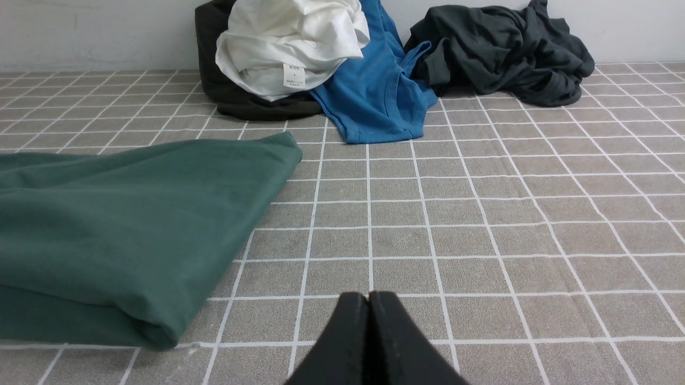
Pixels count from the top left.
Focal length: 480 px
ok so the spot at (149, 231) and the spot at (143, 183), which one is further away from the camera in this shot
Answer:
The spot at (143, 183) is further away.
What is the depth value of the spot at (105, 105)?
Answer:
Roughly 65.2 centimeters.
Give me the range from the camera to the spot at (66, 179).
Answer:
About 43.0 centimeters from the camera.
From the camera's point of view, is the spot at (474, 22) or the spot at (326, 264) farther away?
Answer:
The spot at (474, 22) is further away.
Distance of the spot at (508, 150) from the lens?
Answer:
Depth: 50.2 centimeters.
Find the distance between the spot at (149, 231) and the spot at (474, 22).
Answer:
Just about 45.0 centimeters.
